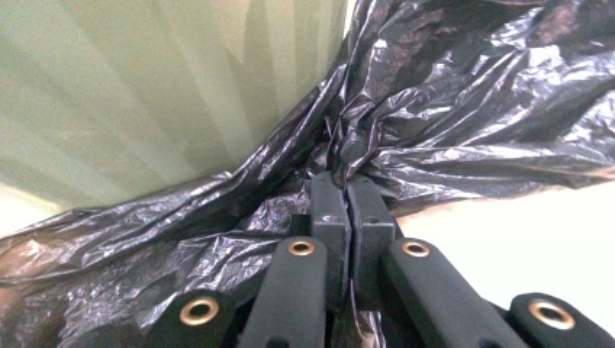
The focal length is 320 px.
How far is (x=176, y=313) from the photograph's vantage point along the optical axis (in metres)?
0.056

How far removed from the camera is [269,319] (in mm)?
53

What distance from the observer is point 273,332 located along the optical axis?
5.1cm

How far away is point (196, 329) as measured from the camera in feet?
0.172
